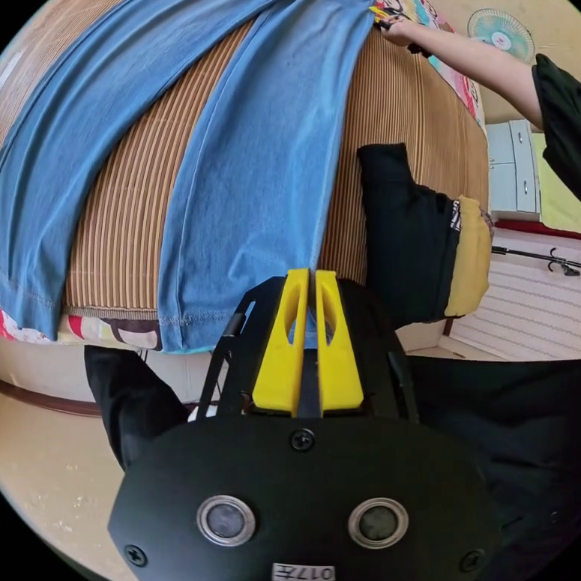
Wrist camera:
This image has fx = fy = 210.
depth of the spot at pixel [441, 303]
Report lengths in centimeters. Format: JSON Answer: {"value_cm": 29.4}
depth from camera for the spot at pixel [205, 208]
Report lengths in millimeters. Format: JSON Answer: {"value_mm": 169}
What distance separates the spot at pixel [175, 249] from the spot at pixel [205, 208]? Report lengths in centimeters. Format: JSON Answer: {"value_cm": 4.4}
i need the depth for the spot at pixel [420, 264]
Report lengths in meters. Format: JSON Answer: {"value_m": 0.254}
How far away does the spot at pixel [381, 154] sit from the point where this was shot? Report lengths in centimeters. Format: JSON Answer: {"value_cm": 19.7}
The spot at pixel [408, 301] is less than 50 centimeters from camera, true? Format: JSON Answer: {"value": true}
